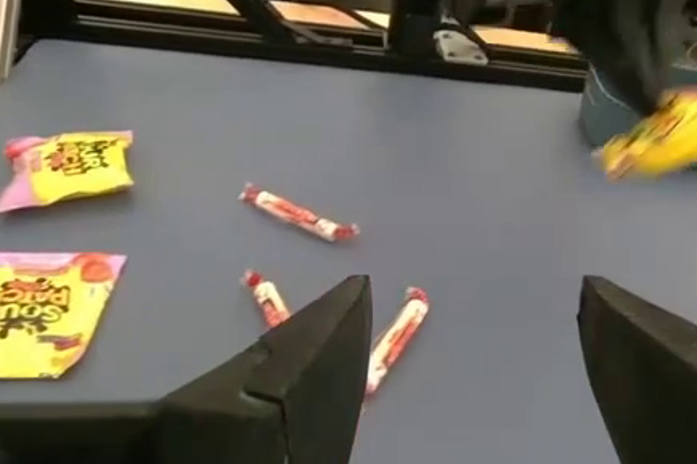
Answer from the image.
> Relative to the TCP, is the yellow candy packet at [8, 329] off to the right? Reply YES or NO.
NO
> Wrist camera view: which way, up or down, to aim the gripper at the yellow candy packet at [8, 329]? Tell me briefly.
Looks like down.
> From the camera, how far is the yellow candy packet at [8, 329]? Tell me briefly.
About 250 millimetres.
